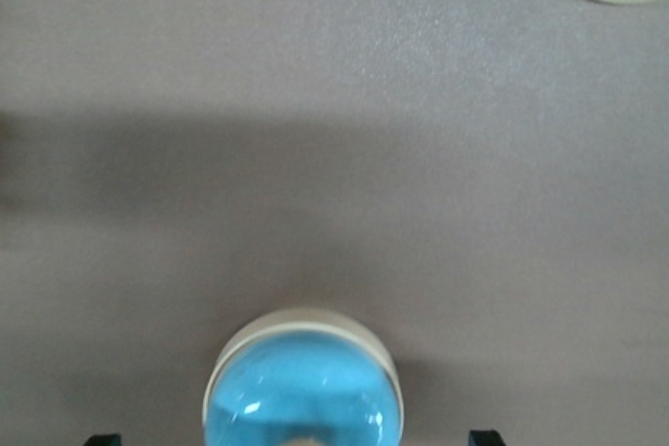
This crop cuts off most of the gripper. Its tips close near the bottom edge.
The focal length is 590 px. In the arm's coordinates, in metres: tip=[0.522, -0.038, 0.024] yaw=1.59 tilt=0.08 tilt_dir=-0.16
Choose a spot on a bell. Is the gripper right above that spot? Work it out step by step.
Bell: at (302, 414)
Going straight down, the gripper lands at: (295, 443)
Gap right in the picture ≈ 0.002 m
Gap up in the picture ≈ 0.009 m
Picture right, in the arm's axes = (cos(yaw), sin(yaw)) = (cos(1.59), sin(1.59)) = (-0.019, 1.000)
Picture up, in the arm's axes = (-sin(yaw), cos(yaw)) = (-1.000, -0.019)
Move = gap right * picture right + gap up * picture up = 0.002 * (-0.019, 1.000) + 0.009 * (-1.000, -0.019) = (-0.009, 0.002) m
Goal = tip + move = (0.522, -0.038) + (-0.009, 0.002) = (0.513, -0.036) m
Distance to move = sqrt((-0.009)^2 + 0.002^2) = 0.009 m
Lined up (within 0.02 m)? 0.009 < 0.02, so yes
